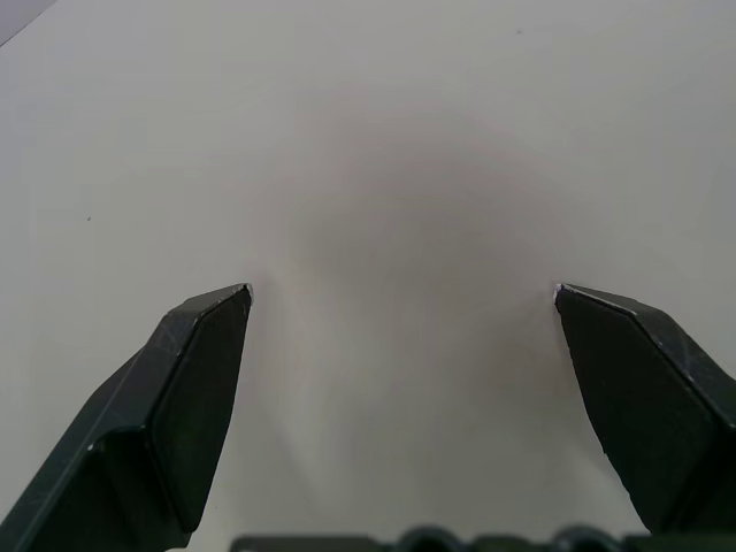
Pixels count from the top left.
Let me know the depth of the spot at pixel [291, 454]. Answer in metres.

0.106 metres

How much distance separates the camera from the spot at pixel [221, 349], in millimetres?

81 millimetres

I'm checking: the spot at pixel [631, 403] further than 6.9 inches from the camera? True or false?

false

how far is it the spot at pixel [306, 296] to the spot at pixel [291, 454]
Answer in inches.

1.5 inches

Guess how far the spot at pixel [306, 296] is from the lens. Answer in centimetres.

11.7 centimetres

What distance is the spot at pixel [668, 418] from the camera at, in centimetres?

6.5 centimetres

